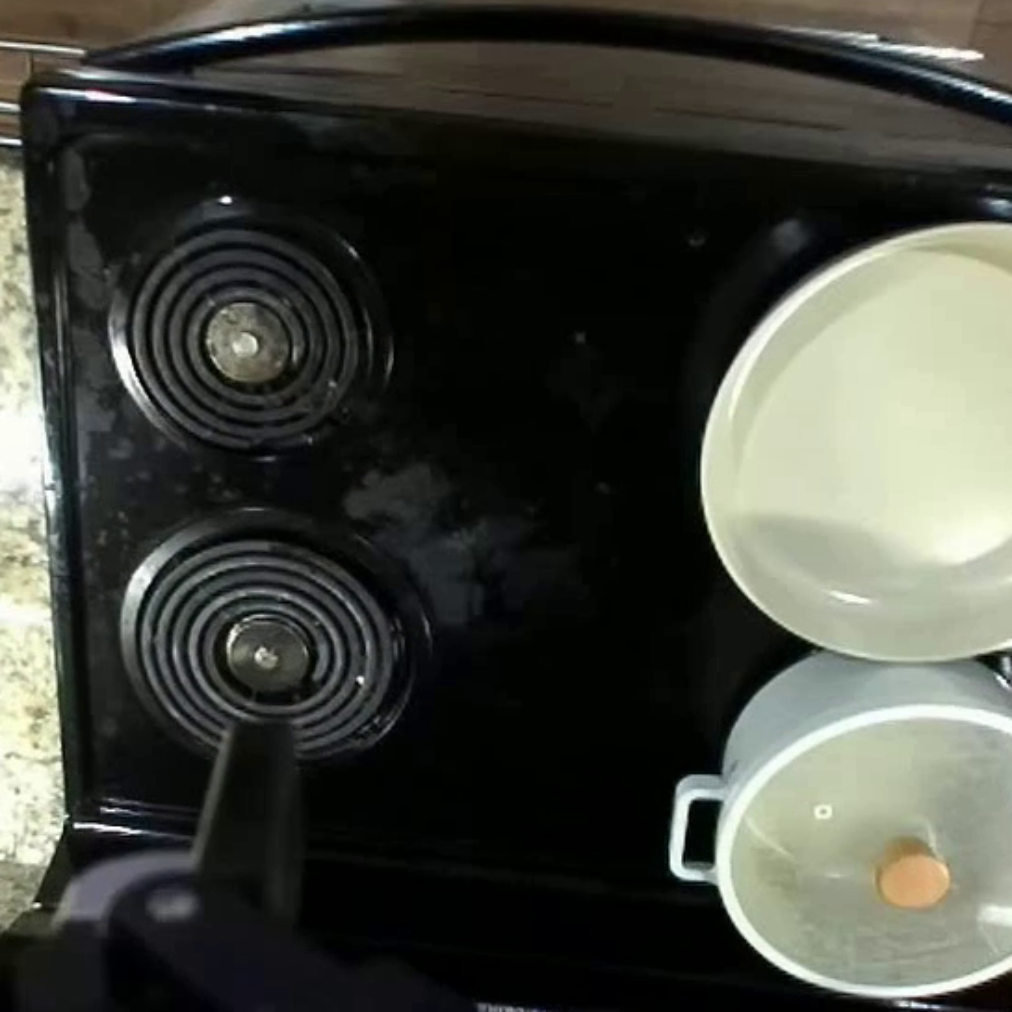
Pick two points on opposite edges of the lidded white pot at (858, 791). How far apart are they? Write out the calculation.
Actual size ≈ 23.9 cm
Opposite edges: (867, 661), (867, 998)
Apparent size = 998 - 661 = 337 px
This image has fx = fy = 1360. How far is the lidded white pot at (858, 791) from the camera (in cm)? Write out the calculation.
Distance = focal length · actual size / apparent size = 1360 · 23.9 / 337 = 96.5 cm
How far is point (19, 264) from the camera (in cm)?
92.0
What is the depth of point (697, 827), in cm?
96.1
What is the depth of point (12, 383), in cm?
96.6
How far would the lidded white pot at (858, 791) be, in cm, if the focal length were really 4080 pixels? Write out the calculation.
Distance = focal length · actual size / apparent size = 4080 · 23.9 / 337 = 289.4 cm
